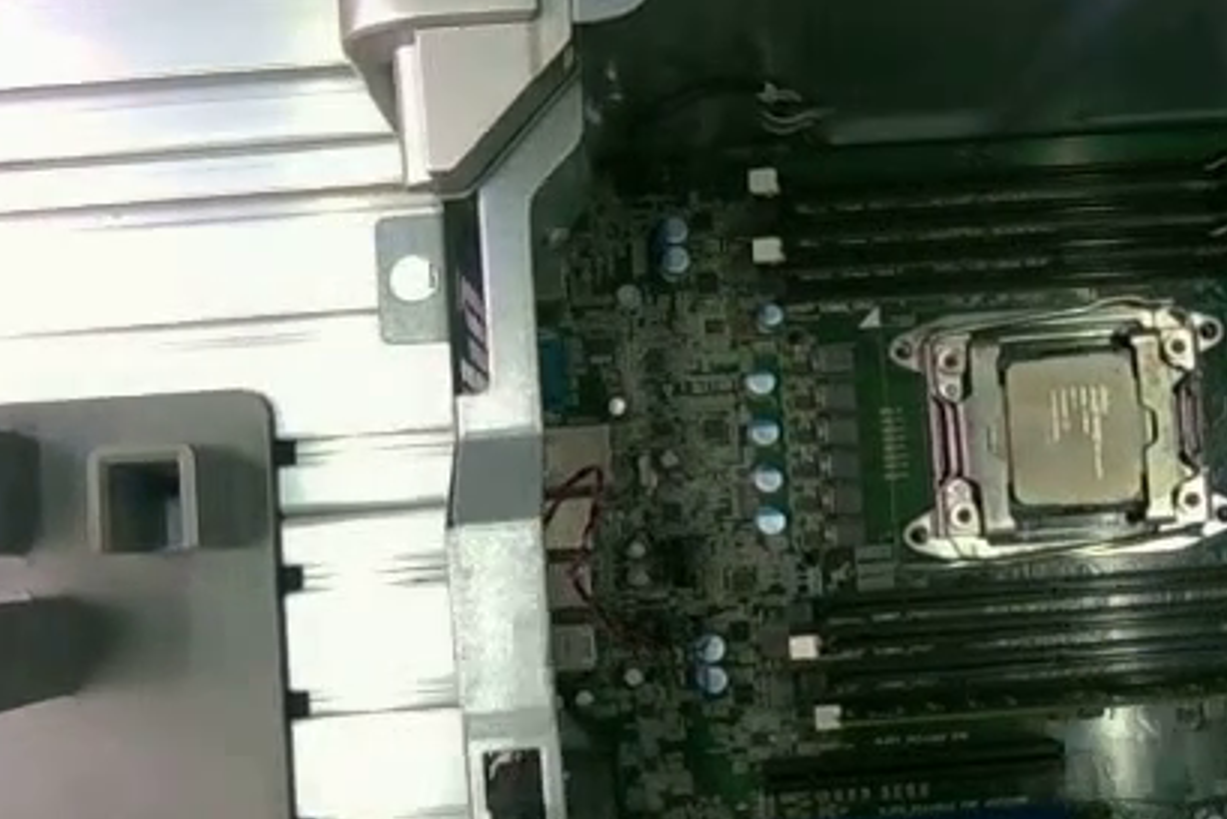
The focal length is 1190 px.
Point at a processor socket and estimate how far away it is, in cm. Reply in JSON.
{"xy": [1066, 415], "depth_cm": 35.3}
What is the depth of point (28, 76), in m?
0.377
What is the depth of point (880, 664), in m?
0.354
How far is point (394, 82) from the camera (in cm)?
22.9
